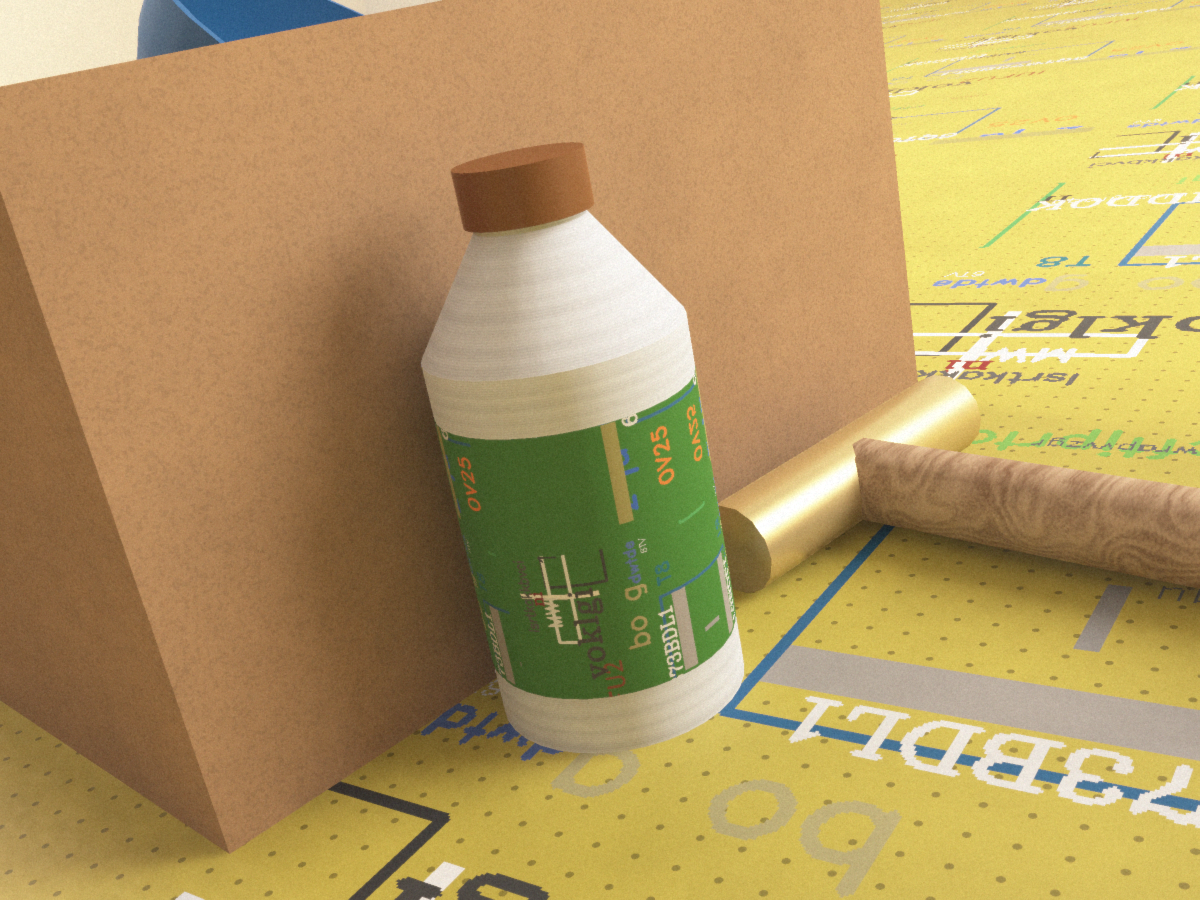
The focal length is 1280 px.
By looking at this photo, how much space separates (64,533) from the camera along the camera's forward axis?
0.286m

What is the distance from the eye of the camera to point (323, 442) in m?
0.295

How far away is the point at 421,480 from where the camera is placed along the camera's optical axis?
0.316 m

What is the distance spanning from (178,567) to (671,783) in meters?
0.117

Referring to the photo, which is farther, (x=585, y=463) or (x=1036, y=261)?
(x=1036, y=261)

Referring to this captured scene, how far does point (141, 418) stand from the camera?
10.34 inches

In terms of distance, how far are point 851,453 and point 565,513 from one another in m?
0.130

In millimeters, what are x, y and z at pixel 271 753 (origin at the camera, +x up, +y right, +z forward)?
(-70, -76, 295)

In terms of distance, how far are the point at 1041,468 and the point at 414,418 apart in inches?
6.57

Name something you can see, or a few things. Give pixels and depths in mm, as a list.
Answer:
- hammer [954, 498]: 352 mm

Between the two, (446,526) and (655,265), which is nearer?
(446,526)

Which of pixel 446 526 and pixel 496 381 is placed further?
pixel 446 526

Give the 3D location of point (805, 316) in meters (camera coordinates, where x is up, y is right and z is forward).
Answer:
(0.044, 0.068, 0.422)

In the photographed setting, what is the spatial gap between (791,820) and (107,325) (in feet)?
0.564

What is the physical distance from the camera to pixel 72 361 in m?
0.251

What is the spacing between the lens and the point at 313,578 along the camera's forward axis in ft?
0.975

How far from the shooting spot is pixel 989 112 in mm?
1079

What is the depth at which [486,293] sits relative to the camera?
0.904 ft
